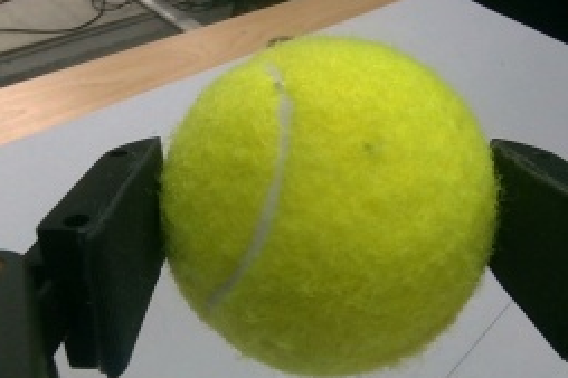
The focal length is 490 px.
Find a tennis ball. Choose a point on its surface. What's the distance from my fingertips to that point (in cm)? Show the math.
Where the fingertips would meet: pixel (314, 193), depth ≈ 10.8 cm
Tennis ball: pixel (329, 180), depth ≈ 6.4 cm
Forward = object depth - fingertip depth = 6.4 - 10.8 = -4.4 cm
Right of the fingertips ≈ 0.0 cm
Down from the fingertips ≈ 0.0 cm
Distance = √(forward² + right² + down²) = √((-4.4)² + 0.0² + 0.0²) = 4.4 cm
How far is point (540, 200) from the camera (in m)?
0.088
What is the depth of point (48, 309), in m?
0.073
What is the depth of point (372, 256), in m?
0.065
